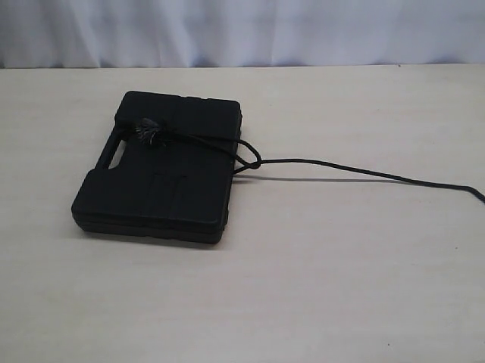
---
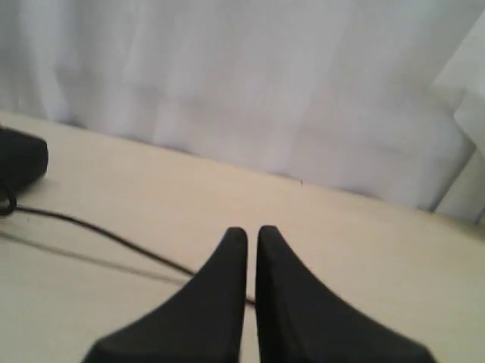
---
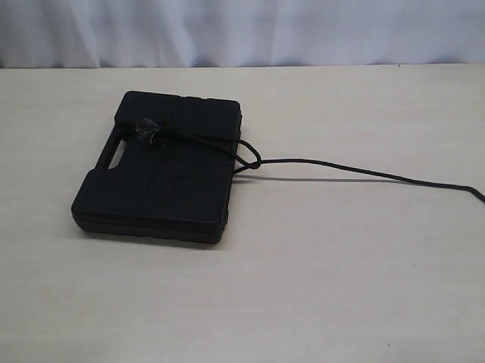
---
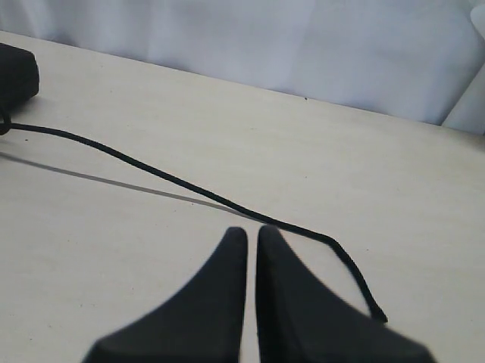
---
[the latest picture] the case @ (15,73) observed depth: 446 mm
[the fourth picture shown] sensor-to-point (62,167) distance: 412 mm
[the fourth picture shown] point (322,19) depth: 619 mm
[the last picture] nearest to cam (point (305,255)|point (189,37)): point (305,255)
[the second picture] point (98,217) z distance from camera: 481 mm
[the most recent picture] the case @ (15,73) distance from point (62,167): 137 mm
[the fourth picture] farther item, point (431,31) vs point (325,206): point (431,31)
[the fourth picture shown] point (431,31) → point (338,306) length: 671 mm
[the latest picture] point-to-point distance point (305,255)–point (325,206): 92 mm
